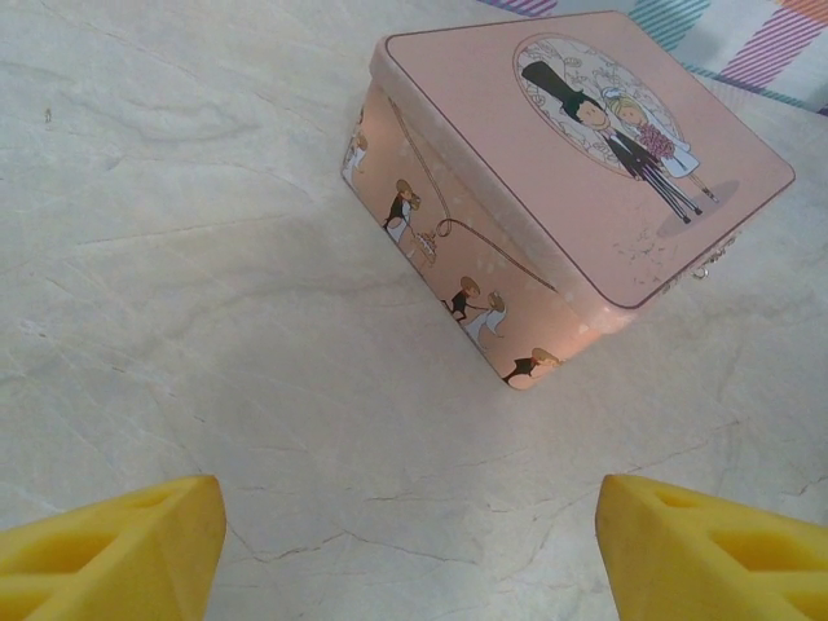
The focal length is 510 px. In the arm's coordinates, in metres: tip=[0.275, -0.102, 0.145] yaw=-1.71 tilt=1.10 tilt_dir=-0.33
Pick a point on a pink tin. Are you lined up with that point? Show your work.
Pink tin: at (545, 162)
Spot straight below the gripper: (288, 585)
Error right in the picture ≈ 0.081 m
Error up in the picture ≈ 0.170 m
Picture right, in the arm's axes = (cos(yaw), sin(yaw)) = (cos(-1.71), sin(-1.71)) = (-0.139, -0.990)
Picture up, in the arm's axes = (-sin(yaw), cos(yaw)) = (0.990, -0.139)
Move = error right × picture right + error up × picture up = 0.081 × (-0.139, -0.990) + 0.170 × (0.990, -0.139) = (0.157, -0.104) m
Target = tip + move = (0.275, -0.102) + (0.157, -0.104) = (0.432, -0.206) m
Distance to move = √(0.157² + (-0.104)²) = 0.188 m
Lined up (within 0.02 m)? 0.188 ≥ 0.02, so no
